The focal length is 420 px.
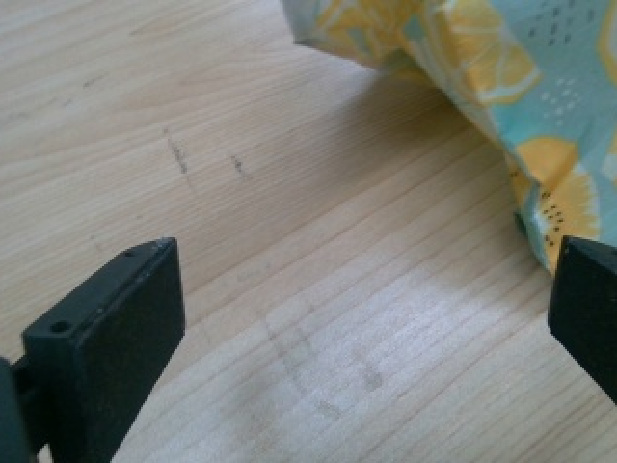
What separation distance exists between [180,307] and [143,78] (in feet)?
0.527

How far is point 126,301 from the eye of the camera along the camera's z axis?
7.0cm

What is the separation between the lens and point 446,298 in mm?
140

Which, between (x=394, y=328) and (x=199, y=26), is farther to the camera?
(x=199, y=26)

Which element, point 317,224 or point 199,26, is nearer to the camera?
point 317,224

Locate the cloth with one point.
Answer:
[587,107]

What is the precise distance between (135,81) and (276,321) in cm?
14.7

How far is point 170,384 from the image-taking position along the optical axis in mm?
135

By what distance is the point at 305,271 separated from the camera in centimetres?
15.1

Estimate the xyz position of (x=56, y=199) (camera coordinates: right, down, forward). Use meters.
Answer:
(-0.106, -0.013, 0.179)

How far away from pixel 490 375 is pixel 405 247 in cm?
5.0

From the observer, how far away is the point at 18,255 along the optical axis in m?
0.166

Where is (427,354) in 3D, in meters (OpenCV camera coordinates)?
(0.038, 0.039, 0.132)

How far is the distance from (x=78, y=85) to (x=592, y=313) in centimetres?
23.7

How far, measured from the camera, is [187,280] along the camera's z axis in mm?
153

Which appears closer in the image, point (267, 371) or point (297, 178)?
point (267, 371)

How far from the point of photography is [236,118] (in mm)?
193

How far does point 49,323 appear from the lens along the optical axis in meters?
0.061
